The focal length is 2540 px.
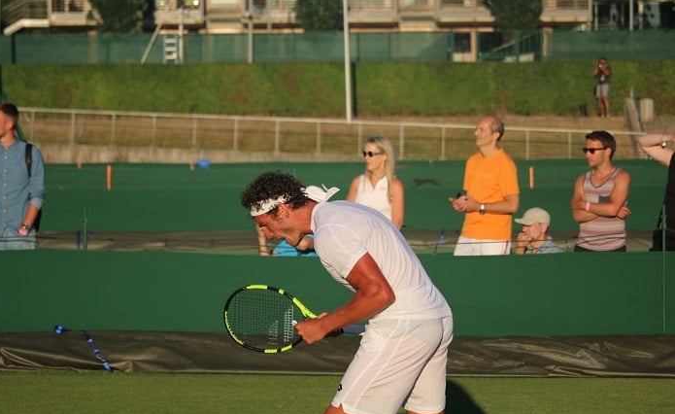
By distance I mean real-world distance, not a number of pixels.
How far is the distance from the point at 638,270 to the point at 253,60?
5935cm

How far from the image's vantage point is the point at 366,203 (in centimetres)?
1906

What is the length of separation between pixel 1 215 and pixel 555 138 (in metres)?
35.0

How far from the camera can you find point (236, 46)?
76547 mm

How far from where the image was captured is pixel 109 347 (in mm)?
18401

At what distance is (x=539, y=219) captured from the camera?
1990 cm

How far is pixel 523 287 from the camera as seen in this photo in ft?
59.3

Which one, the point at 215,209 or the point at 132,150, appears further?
the point at 132,150

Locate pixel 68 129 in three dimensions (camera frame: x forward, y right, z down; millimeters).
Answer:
(64347, -6819, -1957)

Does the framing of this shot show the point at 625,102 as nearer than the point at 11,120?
No

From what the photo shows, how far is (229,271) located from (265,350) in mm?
6462

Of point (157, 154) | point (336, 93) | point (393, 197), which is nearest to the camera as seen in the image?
point (393, 197)

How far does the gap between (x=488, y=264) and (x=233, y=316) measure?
414 centimetres

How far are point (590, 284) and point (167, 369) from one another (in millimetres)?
3089

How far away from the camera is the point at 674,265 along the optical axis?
17.9 metres

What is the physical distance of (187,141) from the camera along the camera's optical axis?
62.0m

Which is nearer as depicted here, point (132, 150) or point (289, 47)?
point (132, 150)

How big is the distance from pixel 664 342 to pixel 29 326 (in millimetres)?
4698

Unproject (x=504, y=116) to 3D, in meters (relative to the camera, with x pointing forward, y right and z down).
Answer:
(70.33, 4.62, -2.51)

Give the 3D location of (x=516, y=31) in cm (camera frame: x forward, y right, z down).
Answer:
(7421, 522, -512)

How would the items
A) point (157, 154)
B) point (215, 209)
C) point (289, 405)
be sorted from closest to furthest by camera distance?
point (289, 405)
point (215, 209)
point (157, 154)

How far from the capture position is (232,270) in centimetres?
1842

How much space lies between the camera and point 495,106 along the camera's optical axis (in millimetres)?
70891
